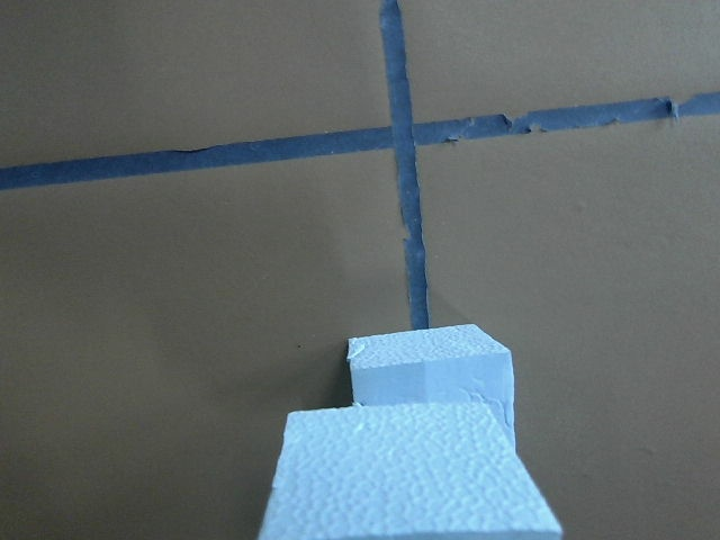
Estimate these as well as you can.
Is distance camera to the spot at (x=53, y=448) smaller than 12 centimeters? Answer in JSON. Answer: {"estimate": false}
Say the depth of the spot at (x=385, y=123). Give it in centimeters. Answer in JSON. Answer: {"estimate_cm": 23.9}
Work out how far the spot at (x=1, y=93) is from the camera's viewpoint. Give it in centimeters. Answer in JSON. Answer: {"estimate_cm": 23.2}
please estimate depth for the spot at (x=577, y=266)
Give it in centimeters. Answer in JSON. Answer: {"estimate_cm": 24.8}
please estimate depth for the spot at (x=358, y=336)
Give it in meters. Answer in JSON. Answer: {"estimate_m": 0.247}
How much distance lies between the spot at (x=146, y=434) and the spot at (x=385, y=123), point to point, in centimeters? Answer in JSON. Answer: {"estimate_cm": 18.4}
